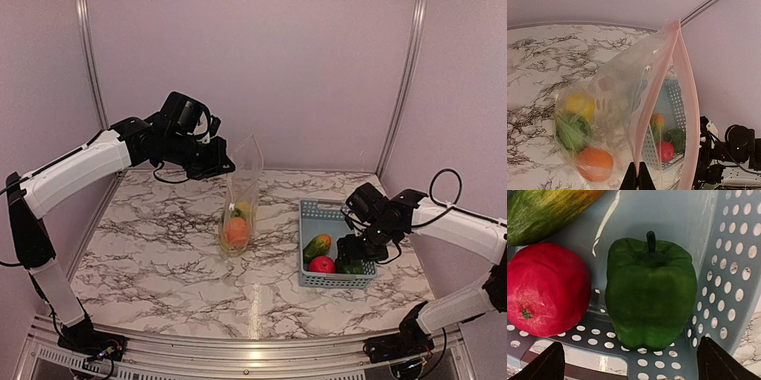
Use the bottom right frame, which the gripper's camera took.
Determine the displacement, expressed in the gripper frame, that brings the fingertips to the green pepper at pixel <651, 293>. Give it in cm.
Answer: 1.3 to the right, 2.1 up, 2.9 forward
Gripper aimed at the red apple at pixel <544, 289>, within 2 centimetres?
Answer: Nope
